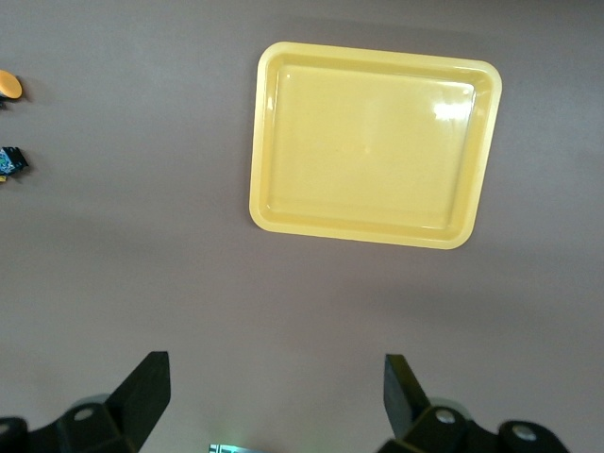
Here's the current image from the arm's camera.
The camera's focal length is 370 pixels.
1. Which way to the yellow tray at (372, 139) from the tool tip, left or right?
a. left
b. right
b.
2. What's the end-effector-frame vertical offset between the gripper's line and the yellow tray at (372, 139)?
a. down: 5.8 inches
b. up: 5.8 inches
b.
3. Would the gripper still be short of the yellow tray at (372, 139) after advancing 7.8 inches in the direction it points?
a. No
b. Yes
b.
